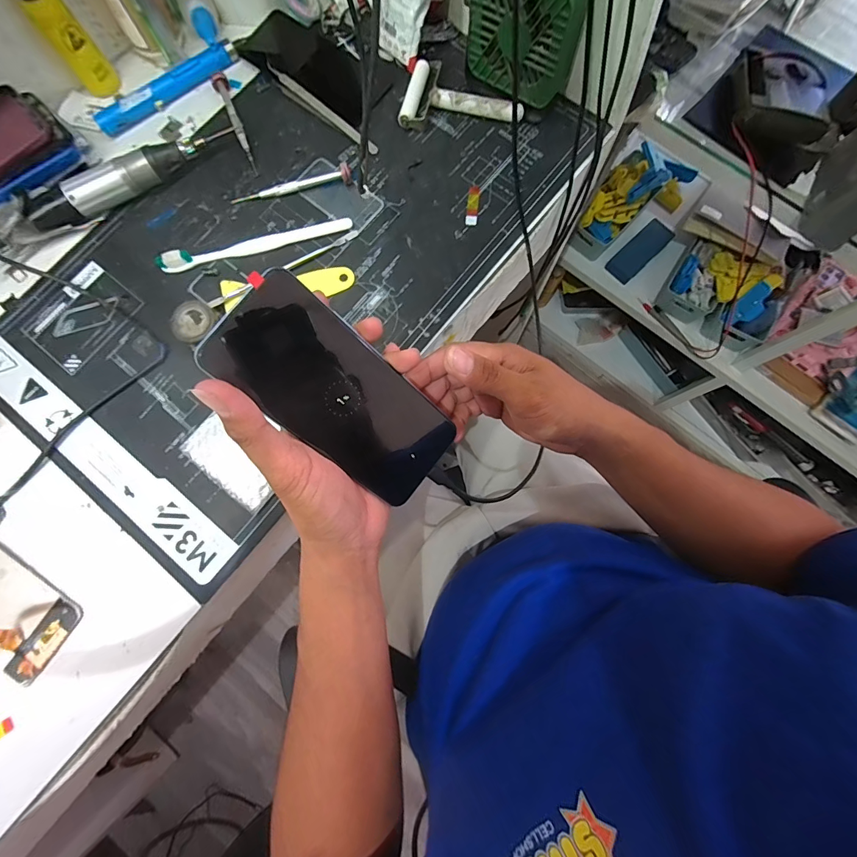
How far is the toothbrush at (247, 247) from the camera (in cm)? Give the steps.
Opposite edges: (159, 264), (351, 228)
Physical span across the view ≈ 19.0 cm
Apparent span = √((351 - 159)² + (264 - 228)²) = 195 px
Focal length ≈ 400 px
Depth = focal length · physical span / apparent span = 400 · 19.0 / 195 = 39.0 cm
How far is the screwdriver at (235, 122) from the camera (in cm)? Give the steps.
Opposite edges: (216, 73), (257, 171)
Physical span across the view ≈ 11.0 cm
Apparent span = √((257 - 216)² + (171 - 73)²) = 106 px
Depth = focal length · physical span / apparent span = 400 · 11.0 / 106 = 41.5 cm
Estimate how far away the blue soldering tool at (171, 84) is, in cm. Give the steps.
Opposite edges: (99, 129), (232, 49)
Physical span across the view ≈ 16.5 cm
Apparent span = √((232 - 99)² + (129 - 49)²) = 155 px
Depth = focal length · physical span / apparent span = 400 · 16.5 / 155 = 42.6 cm
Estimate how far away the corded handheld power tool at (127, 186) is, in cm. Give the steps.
Opposite edges: (31, 224), (231, 128)
Physical span across the view ≈ 22.1 cm
Apparent span = √((231 - 31)² + (224 - 128)²) = 222 px
Depth = focal length · physical span / apparent span = 400 · 22.1 / 222 = 39.8 cm
